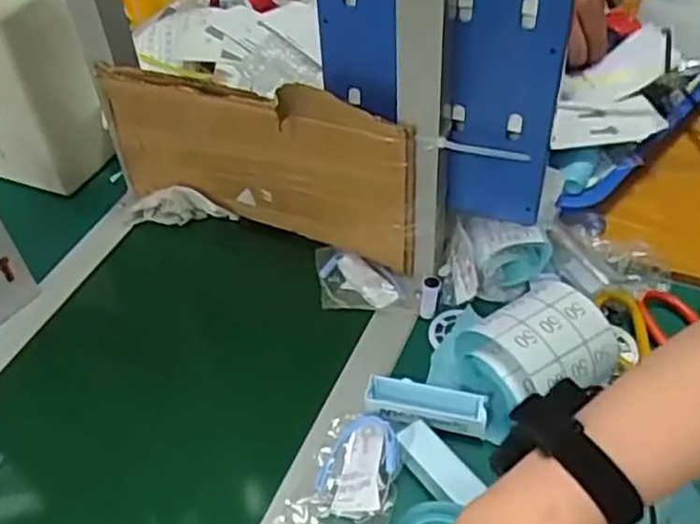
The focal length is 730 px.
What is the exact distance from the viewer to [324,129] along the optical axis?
662mm

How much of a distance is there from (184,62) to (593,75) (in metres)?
0.465

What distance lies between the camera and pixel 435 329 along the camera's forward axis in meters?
0.703

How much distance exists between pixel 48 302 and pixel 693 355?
2.055 feet

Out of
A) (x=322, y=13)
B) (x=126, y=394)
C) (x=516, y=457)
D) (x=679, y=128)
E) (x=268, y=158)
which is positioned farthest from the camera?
(x=126, y=394)

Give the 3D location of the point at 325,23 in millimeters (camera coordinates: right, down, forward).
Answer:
(-22, -213, 650)

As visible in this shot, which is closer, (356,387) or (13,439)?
(356,387)

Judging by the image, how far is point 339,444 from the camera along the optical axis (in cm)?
62.1

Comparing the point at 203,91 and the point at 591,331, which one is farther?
the point at 203,91

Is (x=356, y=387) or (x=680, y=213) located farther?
(x=680, y=213)

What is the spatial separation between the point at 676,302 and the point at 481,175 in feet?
0.736

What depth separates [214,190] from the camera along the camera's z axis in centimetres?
80.8

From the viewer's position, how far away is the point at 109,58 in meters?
0.732

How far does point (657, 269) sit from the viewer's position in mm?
724

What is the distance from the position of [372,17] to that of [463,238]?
23.6 centimetres

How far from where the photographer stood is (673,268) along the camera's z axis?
2.397 ft

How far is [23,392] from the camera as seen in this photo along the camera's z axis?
0.988m

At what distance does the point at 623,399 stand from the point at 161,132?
54.7 centimetres

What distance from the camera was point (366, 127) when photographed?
0.636 metres

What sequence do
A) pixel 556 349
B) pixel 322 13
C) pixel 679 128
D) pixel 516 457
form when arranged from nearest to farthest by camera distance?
1. pixel 516 457
2. pixel 556 349
3. pixel 322 13
4. pixel 679 128

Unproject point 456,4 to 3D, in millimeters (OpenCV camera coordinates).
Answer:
(84, -203, 577)

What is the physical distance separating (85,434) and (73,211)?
331mm

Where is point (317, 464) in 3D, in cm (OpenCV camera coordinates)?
(-2.7, 16.8, 61.2)
